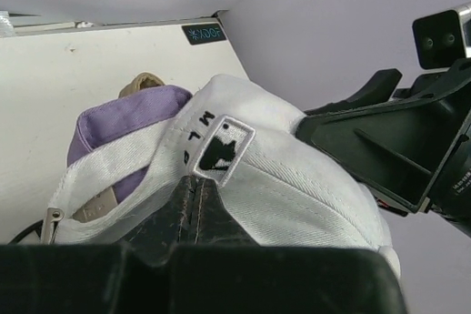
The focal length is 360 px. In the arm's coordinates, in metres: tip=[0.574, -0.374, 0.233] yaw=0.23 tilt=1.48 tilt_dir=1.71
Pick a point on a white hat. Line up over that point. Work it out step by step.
White hat: at (287, 193)
Spot straight below the gripper: (19, 269)
Gap right in the image ≈ 0.024 m
Gap up in the image ≈ -0.004 m
Image right, in the arm's axes = (cos(yaw), sin(yaw)) = (cos(0.23), sin(0.23)) = (0.974, 0.228)
Image up, in the arm's axes = (-sin(yaw), cos(yaw)) = (-0.228, 0.974)
Move = gap right × image right + gap up × image up = 0.024 × (0.974, 0.228) + (-0.004) × (-0.228, 0.974) = (0.024, 0.002) m
New position = tip + move = (0.574, -0.374) + (0.024, 0.002) = (0.598, -0.372) m
Length of the move = √(0.024² + 0.002²) = 0.024 m
Lined up before the move (within 0.02 m)? 0.024 ≥ 0.02, so no
